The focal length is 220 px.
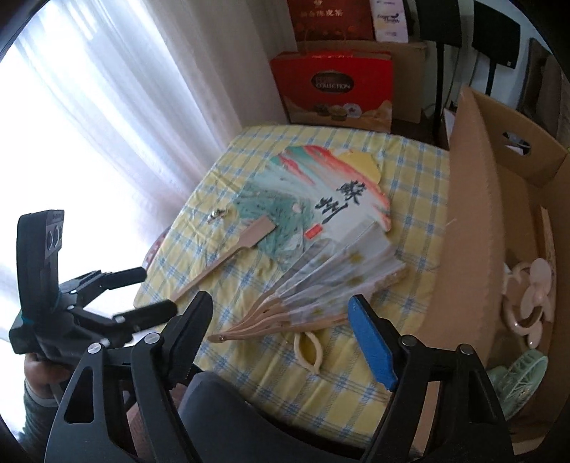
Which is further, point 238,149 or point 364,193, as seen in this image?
point 238,149

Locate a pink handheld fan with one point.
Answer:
[534,296]

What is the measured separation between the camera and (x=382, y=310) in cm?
19.2

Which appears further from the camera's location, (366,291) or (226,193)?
(226,193)

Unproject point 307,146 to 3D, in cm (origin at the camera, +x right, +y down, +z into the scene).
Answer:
(4.3, -14.1, 32.5)

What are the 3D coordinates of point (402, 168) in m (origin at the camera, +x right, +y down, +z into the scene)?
(0.170, -0.095, 0.263)

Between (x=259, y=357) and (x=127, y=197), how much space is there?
0.44 meters

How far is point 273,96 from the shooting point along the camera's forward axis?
1.505 ft

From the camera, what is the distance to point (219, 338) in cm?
20.1

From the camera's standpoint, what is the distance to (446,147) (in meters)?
0.42

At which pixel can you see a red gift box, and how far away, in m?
[334,89], 0.485 m

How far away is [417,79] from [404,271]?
0.57 metres

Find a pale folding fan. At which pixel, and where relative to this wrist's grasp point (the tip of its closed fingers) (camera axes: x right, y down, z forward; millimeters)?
[338, 281], offset (56, 9, 79)

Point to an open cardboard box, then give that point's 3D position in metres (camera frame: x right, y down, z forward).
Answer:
(466, 214), at (0.170, -0.020, 0.146)

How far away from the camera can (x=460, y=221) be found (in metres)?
0.16

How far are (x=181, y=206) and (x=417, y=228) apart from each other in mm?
526

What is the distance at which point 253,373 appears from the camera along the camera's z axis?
19.2cm

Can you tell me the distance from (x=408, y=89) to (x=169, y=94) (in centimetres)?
61.1

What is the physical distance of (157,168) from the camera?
41.9 cm

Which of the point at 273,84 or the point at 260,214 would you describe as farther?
the point at 273,84

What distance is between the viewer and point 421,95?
17.37 inches

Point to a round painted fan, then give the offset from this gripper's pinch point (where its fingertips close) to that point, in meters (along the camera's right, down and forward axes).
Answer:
(320, 199), offset (0.048, -0.081, 0.138)
